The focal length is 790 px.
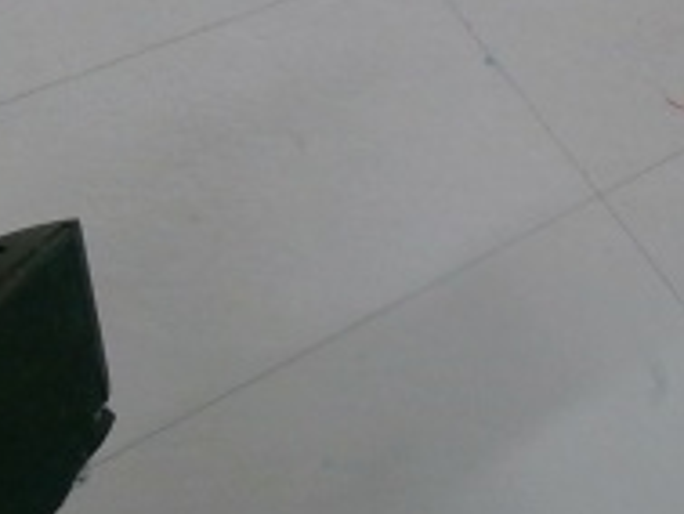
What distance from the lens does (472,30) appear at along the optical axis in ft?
0.737

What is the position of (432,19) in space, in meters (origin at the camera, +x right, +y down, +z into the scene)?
(0.026, -0.066, 0.225)

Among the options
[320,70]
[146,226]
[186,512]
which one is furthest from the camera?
[320,70]

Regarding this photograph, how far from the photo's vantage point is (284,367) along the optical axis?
0.575 ft

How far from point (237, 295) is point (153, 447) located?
39 millimetres

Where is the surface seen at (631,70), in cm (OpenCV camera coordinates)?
(8.3, -5.3, 22.3)

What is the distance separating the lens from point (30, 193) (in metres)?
0.191

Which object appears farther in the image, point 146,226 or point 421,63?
point 421,63

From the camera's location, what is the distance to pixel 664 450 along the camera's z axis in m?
0.171

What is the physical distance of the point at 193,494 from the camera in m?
0.161

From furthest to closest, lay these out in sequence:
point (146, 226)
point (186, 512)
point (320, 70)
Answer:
point (320, 70)
point (146, 226)
point (186, 512)

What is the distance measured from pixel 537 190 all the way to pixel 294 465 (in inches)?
3.68

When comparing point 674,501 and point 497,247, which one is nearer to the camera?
point 674,501

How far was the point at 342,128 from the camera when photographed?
0.677 feet

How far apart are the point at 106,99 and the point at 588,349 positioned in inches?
5.24

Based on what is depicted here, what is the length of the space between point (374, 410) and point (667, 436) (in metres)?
0.069

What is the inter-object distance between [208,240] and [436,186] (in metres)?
0.058

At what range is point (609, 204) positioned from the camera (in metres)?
0.201

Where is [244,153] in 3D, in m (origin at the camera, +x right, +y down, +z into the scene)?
(-0.023, -0.025, 0.201)

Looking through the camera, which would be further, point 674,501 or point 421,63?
point 421,63

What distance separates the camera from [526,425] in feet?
0.565

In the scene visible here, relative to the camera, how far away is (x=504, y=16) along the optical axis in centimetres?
22.8

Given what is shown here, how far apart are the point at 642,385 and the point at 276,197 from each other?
0.099 m
